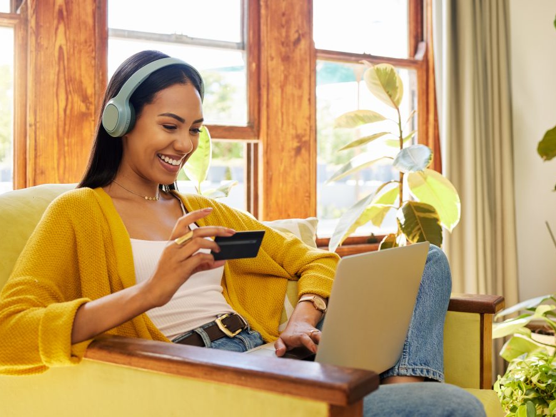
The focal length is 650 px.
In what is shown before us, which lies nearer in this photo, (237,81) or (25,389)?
(25,389)

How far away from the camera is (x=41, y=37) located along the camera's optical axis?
2341mm

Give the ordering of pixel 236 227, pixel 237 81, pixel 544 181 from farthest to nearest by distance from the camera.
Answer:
pixel 544 181, pixel 237 81, pixel 236 227

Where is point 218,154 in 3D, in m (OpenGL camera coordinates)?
(-0.27, 0.24, -2.89)

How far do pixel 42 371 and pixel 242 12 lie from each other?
2.13 m

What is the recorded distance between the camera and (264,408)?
916 mm

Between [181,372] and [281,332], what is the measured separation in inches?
28.3

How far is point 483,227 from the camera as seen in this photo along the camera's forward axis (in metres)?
3.29

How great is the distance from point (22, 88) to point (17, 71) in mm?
62

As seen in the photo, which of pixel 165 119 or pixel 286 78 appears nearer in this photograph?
pixel 165 119

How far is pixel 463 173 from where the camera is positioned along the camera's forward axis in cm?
329

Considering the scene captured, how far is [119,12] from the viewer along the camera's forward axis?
2.60 metres

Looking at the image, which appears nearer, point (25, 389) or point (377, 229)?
point (25, 389)

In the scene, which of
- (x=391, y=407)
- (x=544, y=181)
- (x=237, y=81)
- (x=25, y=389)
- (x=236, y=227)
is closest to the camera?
(x=391, y=407)

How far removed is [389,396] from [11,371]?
0.67 meters

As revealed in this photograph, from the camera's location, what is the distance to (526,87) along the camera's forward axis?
354cm

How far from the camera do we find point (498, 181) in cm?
335

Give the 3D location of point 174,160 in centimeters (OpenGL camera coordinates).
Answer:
(-24, 11, -151)

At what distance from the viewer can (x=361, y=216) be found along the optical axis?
277cm

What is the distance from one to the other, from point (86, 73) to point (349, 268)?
1747mm

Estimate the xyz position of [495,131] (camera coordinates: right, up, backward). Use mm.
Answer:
(1126, 398, -3348)

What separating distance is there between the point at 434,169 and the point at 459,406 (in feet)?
8.61

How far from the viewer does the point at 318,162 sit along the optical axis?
3.17 meters
